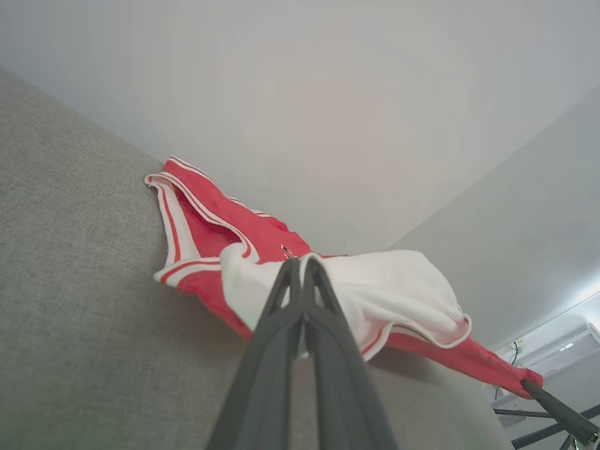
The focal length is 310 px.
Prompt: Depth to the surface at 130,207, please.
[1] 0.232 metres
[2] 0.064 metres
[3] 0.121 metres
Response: [1] 0.232 metres

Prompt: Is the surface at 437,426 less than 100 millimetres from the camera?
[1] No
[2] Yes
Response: [1] No

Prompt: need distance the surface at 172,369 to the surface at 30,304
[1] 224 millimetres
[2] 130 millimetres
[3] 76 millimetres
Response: [3] 76 millimetres

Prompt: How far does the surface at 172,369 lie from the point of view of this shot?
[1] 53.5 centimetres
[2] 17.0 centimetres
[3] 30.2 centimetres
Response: [2] 17.0 centimetres

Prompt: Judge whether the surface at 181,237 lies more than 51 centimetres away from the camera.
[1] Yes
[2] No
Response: [2] No

